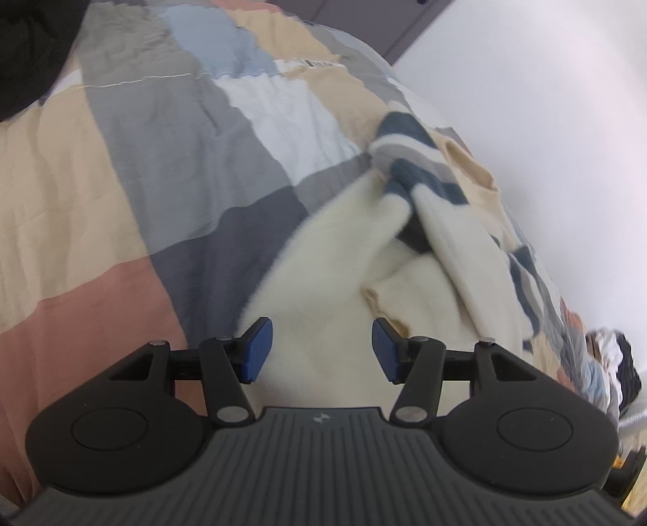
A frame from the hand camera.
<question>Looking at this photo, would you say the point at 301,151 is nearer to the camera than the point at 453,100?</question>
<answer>yes</answer>
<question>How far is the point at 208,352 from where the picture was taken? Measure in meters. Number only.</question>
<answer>0.089</answer>
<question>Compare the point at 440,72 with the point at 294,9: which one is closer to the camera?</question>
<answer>point at 440,72</answer>
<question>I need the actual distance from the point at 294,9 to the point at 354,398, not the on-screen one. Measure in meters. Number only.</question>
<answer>1.960</answer>
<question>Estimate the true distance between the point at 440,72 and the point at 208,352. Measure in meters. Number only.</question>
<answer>1.461</answer>
